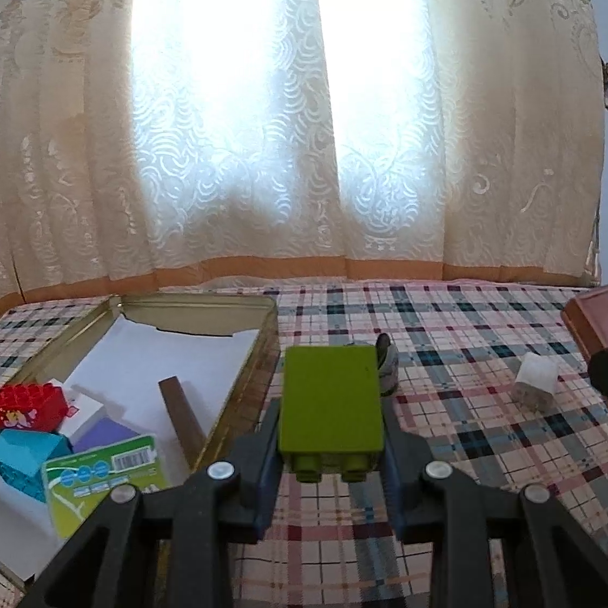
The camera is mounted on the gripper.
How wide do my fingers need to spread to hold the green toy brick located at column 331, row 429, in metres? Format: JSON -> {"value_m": 0.031}
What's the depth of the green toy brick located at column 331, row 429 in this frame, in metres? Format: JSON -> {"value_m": 0.094}
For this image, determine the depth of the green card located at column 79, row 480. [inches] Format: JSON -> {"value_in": 4.6}
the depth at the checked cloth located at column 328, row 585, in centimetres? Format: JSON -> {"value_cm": 12.3}
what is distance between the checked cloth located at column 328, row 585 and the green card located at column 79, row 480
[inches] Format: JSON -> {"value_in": 5.3}
